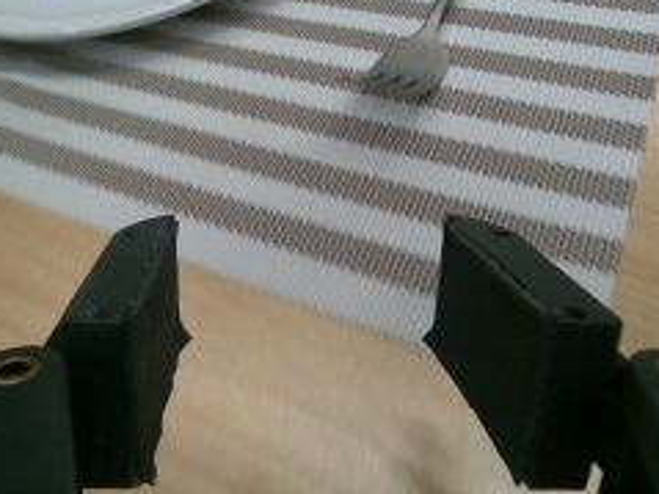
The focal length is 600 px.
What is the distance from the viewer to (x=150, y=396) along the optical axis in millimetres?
78

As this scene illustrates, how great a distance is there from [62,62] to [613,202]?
0.207 meters

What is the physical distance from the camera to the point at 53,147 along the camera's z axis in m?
0.205

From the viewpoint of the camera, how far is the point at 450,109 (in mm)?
200

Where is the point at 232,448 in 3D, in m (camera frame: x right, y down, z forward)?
(-0.023, 0.048, 0.142)

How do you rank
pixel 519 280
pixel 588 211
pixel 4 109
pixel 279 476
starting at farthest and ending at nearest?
pixel 4 109
pixel 588 211
pixel 279 476
pixel 519 280

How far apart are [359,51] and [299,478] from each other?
15.1cm

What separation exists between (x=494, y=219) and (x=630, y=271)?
0.035 metres

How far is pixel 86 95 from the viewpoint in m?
0.220

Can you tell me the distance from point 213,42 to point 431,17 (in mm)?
83

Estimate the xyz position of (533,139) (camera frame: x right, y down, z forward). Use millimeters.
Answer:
(61, -33, 190)

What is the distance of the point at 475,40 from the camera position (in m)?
0.219

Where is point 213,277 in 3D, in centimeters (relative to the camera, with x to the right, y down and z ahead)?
(-3.3, 0.9, 17.0)

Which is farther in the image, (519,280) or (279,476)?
(279,476)

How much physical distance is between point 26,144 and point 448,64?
0.154 metres

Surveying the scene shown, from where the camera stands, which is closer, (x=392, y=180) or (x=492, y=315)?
(x=492, y=315)

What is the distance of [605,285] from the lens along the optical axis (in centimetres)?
16.1

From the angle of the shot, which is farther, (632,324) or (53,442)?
(632,324)

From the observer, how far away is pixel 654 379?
69mm

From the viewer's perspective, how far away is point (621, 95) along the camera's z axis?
19.8 centimetres

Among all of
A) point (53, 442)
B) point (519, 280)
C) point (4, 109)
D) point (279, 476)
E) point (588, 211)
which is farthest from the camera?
point (4, 109)

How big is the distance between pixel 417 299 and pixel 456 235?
67 mm

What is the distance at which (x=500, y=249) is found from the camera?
0.298 feet
